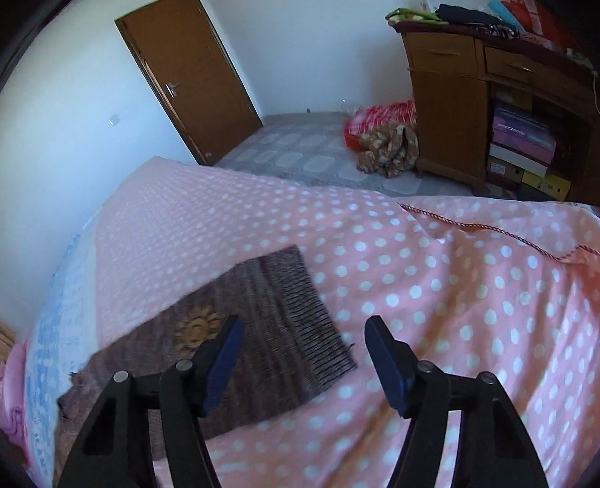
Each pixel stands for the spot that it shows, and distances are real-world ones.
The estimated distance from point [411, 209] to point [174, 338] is 287 mm.
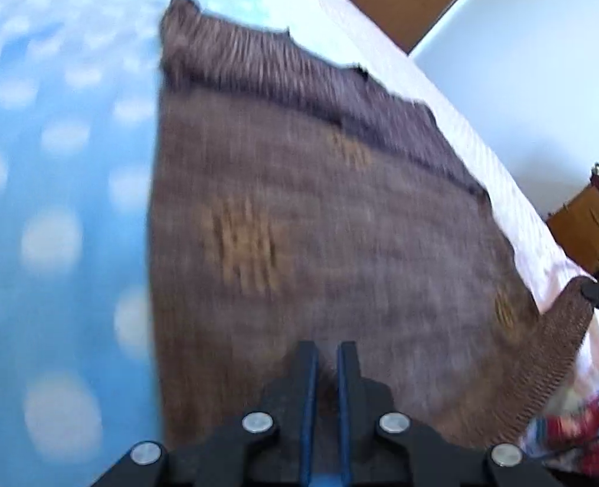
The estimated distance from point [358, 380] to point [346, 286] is 120 mm.
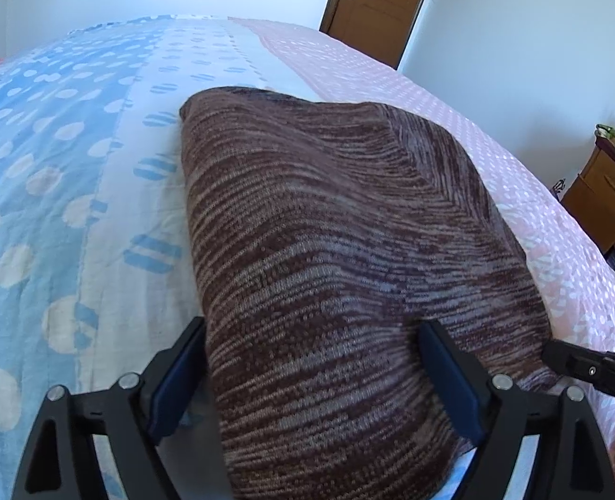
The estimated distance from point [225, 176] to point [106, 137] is 153 mm.
